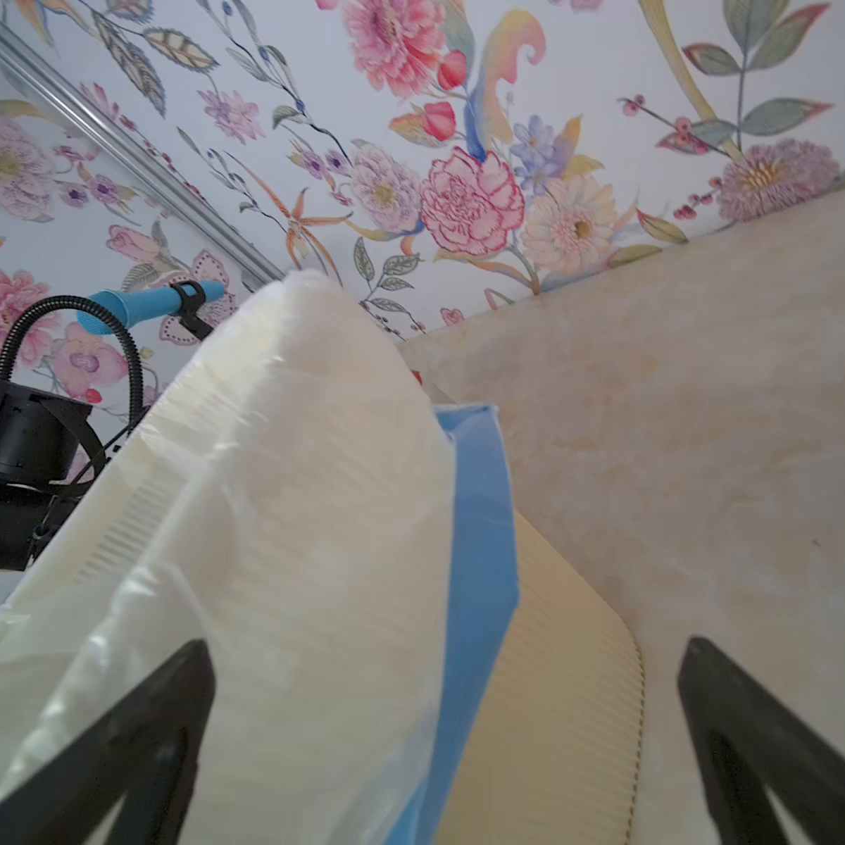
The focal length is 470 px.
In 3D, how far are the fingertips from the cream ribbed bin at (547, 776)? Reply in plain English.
Straight-line range from the fingertips to the cream ribbed bin at (547, 776): 6.7 inches.
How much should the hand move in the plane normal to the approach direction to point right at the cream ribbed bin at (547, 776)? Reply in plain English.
The alignment correction needed for the cream ribbed bin at (547, 776) in gripper coordinates is 1.8 inches to the right and 6.0 inches down.
